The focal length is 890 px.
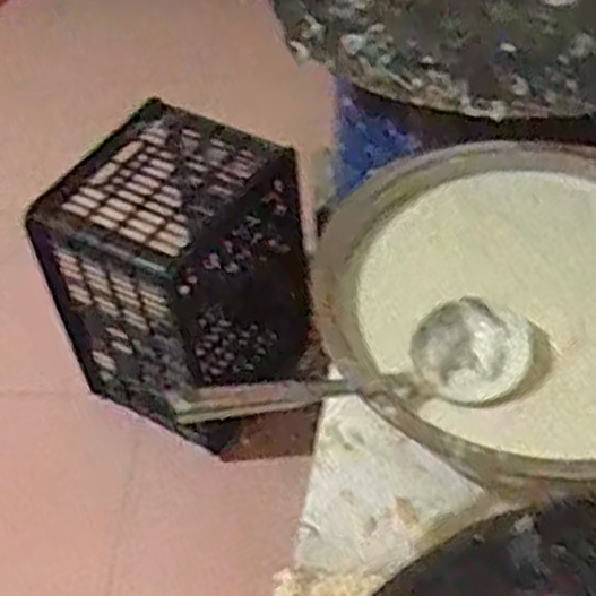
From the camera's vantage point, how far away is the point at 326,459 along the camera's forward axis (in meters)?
0.915

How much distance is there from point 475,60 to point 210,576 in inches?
38.24

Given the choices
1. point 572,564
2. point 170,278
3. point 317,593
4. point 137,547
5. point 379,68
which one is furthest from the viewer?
point 137,547

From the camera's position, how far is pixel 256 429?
1.621m

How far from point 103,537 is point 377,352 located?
97.0 centimetres

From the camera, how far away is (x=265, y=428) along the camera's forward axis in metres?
1.620

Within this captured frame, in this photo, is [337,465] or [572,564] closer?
[572,564]

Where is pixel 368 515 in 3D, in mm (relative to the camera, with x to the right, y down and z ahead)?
(66, 204, 851)

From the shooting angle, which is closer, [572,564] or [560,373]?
[572,564]

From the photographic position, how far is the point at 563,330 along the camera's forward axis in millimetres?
853

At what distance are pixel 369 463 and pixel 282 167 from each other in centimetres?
63.9

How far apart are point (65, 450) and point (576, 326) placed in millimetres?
1197

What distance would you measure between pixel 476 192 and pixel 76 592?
1.037 meters

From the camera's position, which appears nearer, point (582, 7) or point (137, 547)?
point (582, 7)

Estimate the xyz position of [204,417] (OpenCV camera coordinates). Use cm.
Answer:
(-17.4, 22.1, 165.3)

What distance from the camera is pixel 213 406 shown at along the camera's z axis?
1.650 m

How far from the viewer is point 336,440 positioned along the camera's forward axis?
3.056 ft

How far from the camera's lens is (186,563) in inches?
60.95

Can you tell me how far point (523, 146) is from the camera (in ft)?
3.071

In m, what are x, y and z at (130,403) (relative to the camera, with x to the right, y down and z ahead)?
(-0.313, 0.196, 1.670)

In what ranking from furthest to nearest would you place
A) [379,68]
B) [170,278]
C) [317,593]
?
1. [170,278]
2. [379,68]
3. [317,593]

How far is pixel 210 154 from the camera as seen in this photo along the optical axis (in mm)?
1371

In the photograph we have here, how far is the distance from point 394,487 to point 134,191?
0.705m
